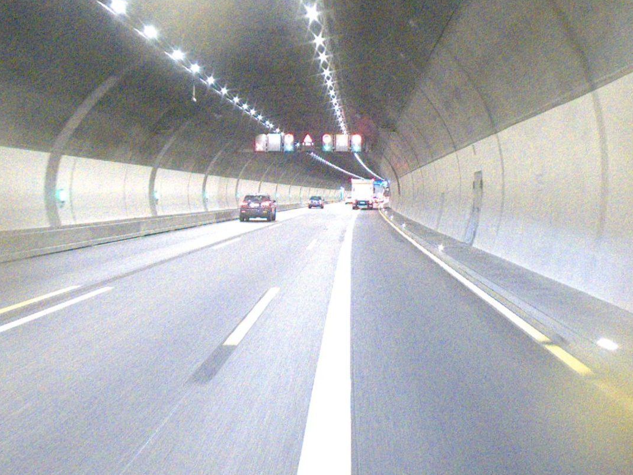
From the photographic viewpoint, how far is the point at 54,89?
36.3m

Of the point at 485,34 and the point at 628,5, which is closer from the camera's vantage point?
the point at 628,5

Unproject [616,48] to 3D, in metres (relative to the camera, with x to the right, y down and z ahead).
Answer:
(4.09, -2.45, 12.77)

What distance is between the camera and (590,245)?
591 inches

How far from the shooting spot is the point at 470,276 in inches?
719

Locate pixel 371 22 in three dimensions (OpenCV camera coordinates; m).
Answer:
(1.74, -6.49, 30.09)

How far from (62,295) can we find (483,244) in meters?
14.3

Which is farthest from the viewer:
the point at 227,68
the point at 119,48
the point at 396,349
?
the point at 227,68

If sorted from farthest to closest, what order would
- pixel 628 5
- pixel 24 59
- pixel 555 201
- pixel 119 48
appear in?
pixel 119 48 → pixel 24 59 → pixel 555 201 → pixel 628 5

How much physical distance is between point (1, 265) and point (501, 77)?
1135 centimetres

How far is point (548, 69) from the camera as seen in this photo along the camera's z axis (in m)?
16.6

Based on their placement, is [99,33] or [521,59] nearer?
[521,59]

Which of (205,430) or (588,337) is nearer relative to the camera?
(205,430)

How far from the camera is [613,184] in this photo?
14.0 metres

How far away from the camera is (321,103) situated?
71.3 meters

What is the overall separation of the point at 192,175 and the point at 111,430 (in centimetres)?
6936

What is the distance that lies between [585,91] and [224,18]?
25.1m

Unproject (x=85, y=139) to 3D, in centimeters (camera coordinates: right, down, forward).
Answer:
(-1054, -430, 4432)

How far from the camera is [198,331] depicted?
1102 cm

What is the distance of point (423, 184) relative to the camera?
177 feet

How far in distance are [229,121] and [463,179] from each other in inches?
1595

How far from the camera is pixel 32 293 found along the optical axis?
605 inches

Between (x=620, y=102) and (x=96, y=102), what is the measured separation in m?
32.2
